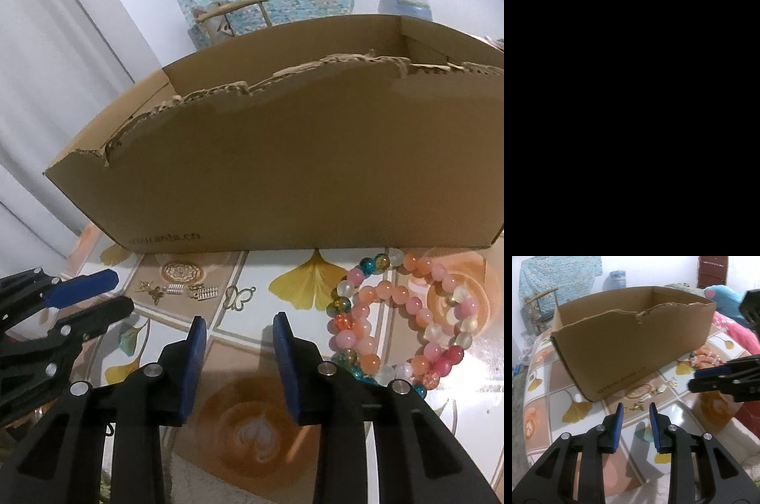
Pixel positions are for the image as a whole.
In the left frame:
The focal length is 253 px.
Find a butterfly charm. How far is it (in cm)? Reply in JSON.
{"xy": [239, 297], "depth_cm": 15.5}
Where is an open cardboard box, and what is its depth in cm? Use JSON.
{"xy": [302, 166], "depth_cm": 9.9}
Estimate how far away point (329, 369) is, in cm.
7.6
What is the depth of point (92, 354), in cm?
17.5
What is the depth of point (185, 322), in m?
0.160
